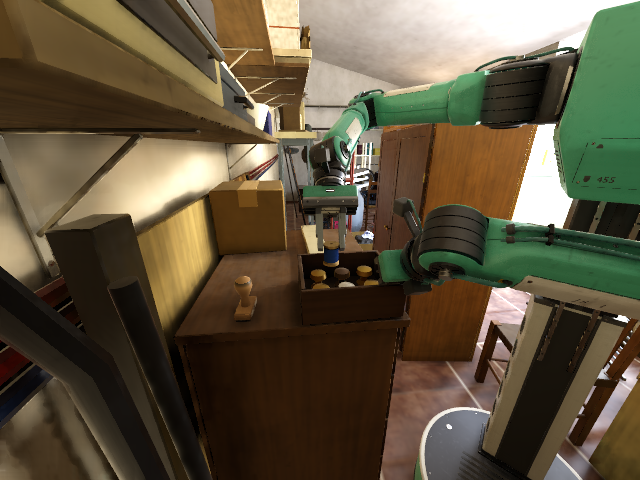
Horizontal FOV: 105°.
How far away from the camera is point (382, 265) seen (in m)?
0.393

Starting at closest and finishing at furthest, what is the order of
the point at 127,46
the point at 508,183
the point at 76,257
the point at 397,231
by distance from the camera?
the point at 127,46 < the point at 76,257 < the point at 508,183 < the point at 397,231

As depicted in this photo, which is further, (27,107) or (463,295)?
(463,295)

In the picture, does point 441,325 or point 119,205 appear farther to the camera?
point 441,325

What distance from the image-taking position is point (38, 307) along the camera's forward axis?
129mm

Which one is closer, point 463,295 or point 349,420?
point 349,420

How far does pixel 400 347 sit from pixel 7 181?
73.21 inches

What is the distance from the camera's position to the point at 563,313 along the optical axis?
0.685 meters

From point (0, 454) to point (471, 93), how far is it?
3.099 feet

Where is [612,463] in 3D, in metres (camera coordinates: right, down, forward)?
(1.270, 0.970, 1.070)

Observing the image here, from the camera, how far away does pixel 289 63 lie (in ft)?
4.507

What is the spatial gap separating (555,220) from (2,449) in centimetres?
540.1

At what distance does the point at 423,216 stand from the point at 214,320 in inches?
47.33

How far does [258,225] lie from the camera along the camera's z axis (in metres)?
0.713

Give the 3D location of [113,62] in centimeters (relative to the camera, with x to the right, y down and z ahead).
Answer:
(-8.5, -7.3, 10.2)

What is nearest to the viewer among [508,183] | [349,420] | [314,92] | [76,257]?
[76,257]

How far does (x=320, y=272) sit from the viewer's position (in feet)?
1.733

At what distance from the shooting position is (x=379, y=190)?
234.6 cm

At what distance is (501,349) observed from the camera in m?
1.805

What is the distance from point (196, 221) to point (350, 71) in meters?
6.334

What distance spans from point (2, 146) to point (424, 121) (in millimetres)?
785

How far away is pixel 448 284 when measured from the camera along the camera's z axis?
149.0cm

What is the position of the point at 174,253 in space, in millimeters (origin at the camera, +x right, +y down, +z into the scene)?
(-292, 27, 495)
